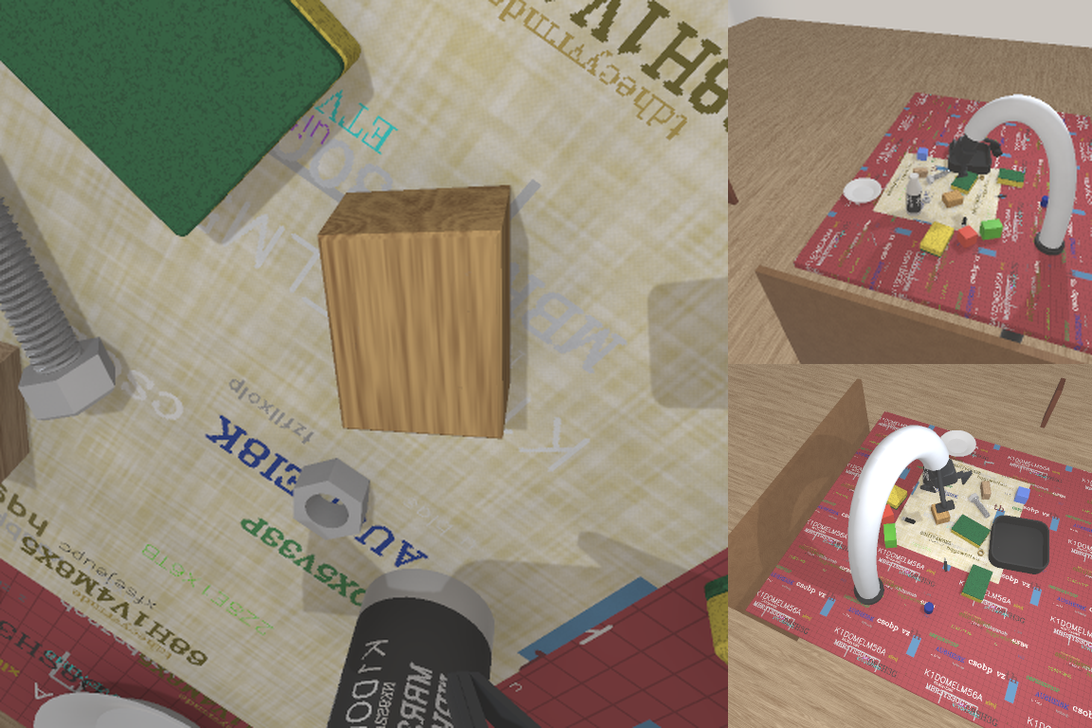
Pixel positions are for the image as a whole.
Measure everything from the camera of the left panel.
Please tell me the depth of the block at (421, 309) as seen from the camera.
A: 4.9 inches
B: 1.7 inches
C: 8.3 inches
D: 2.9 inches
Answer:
C: 8.3 inches
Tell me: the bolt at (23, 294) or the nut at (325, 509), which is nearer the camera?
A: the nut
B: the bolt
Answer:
B: the bolt
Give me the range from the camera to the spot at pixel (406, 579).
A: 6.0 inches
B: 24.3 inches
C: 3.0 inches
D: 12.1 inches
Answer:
D: 12.1 inches
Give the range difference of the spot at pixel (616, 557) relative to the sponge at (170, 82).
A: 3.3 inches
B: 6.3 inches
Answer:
A: 3.3 inches
